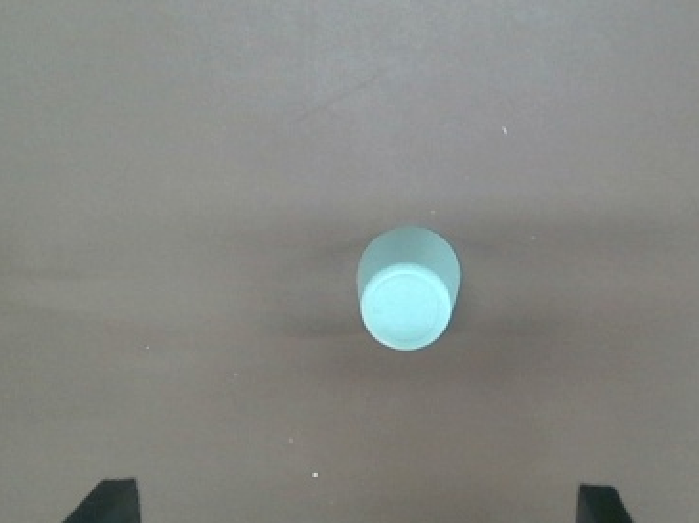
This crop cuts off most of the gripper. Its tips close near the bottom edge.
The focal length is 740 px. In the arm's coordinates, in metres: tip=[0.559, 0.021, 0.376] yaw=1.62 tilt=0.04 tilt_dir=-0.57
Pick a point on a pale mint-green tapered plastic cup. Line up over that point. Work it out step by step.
Pale mint-green tapered plastic cup: pixel (406, 267)
Where the gripper would land: (403, 256)
Offset right in the image ≈ 0.002 m
Offset up in the image ≈ -0.004 m
Image right, in the arm's axes = (cos(yaw), sin(yaw)) = (cos(1.62), sin(1.62)) = (-0.049, 0.999)
Image up, in the arm's axes = (-sin(yaw), cos(yaw)) = (-0.999, -0.049)
Move = offset right · image right + offset up · image up = 0.002 · (-0.049, 0.999) + (-0.004) · (-0.999, -0.049) = (0.004, 0.002) m
Target = tip + move = (0.559, 0.021) + (0.004, 0.002) = (0.563, 0.023) m
Distance to move = √(0.004² + 0.002²) = 0.004 m
Lined up to begin with (within 0.02 m)? 0.004 < 0.02, so yes
